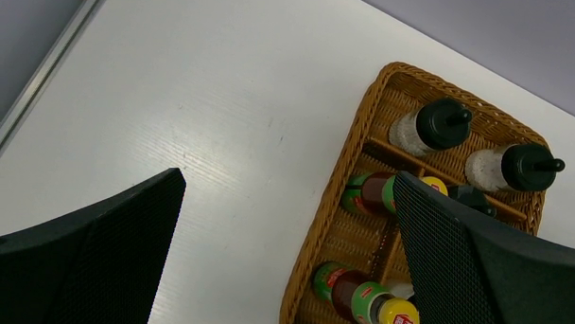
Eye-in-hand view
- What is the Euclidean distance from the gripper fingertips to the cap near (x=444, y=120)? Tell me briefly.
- From the fingertips, the distance to the cap near (x=444, y=120) comes to 34 cm.
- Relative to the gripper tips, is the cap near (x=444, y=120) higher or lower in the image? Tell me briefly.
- The cap near (x=444, y=120) is higher in the image.
